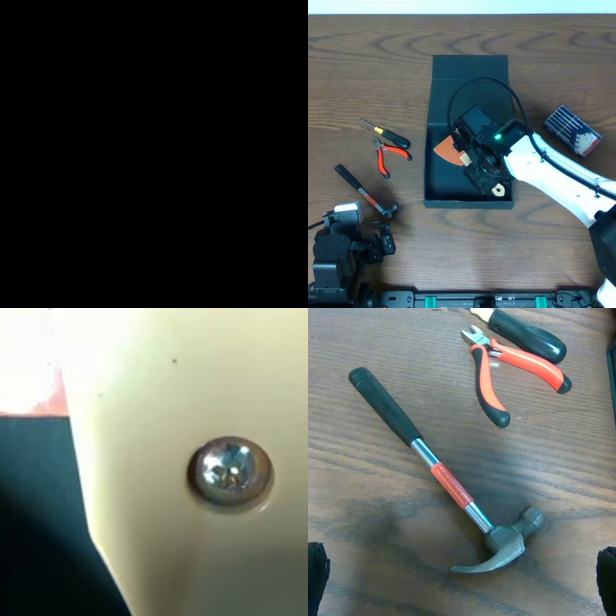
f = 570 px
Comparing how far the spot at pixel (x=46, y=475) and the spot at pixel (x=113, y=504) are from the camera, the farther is the spot at pixel (x=46, y=475).
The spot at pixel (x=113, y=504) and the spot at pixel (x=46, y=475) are 9 centimetres apart.
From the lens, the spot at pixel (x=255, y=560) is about 6 centimetres away.
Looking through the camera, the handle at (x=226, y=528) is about 6 centimetres away.
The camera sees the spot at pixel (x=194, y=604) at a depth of 7 centimetres.
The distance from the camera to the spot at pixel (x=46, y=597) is 16 centimetres.
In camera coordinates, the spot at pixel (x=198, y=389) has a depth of 6 centimetres.
